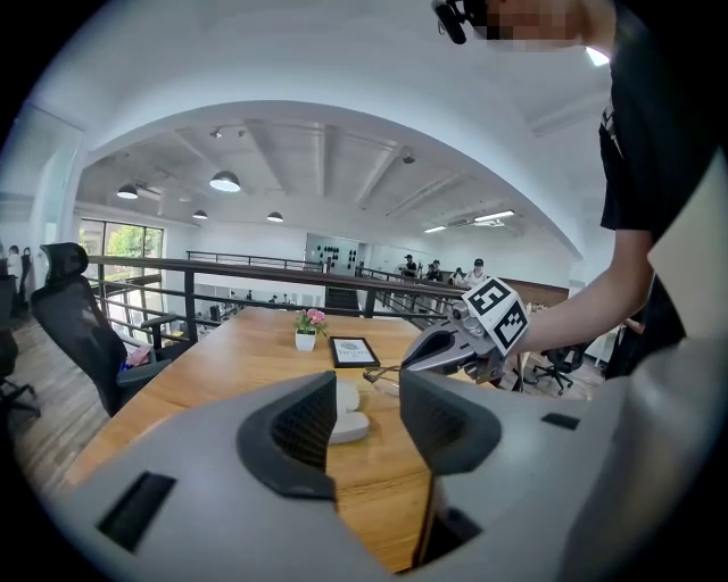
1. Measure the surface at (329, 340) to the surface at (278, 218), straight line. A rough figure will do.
5.4 m
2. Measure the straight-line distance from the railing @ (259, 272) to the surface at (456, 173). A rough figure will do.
4.1 m
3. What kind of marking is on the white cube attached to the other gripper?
Black and white square marker patterns
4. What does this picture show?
A gripper camera looks across a wooden table at a small potted plant, a framed sign and a second gripper beside a person in a black shirt, in a bright upper-floor room with railings.
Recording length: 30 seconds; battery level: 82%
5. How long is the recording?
The recording is 30 seconds long.
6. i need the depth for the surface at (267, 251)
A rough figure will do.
5.3 m
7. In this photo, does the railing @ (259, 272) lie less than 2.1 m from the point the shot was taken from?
yes
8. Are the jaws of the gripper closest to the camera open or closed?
They are open.
